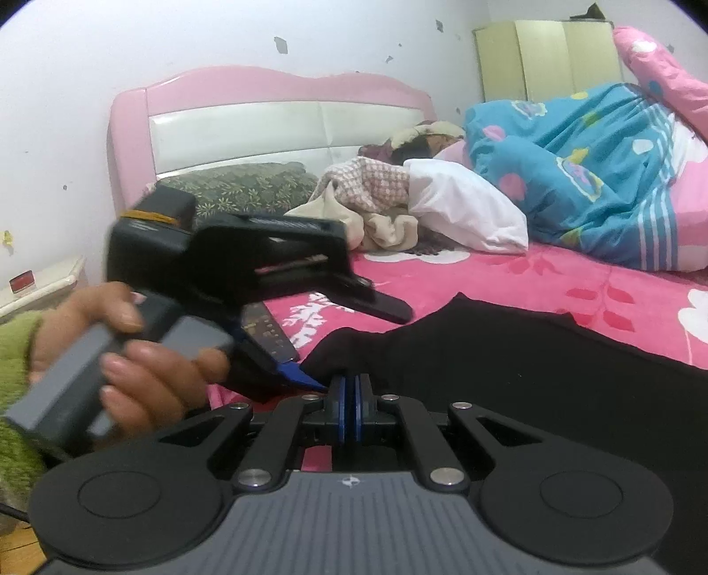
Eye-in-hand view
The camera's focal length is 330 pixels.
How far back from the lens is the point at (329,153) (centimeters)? The point at (329,153) sits about 114 cm away.
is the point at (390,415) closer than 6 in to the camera yep
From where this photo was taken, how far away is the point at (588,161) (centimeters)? Its depth is about 52 cm.
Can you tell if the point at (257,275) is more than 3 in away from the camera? yep
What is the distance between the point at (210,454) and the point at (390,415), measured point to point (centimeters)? Straight line: 6 cm.
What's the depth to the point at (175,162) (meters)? About 0.80 m.
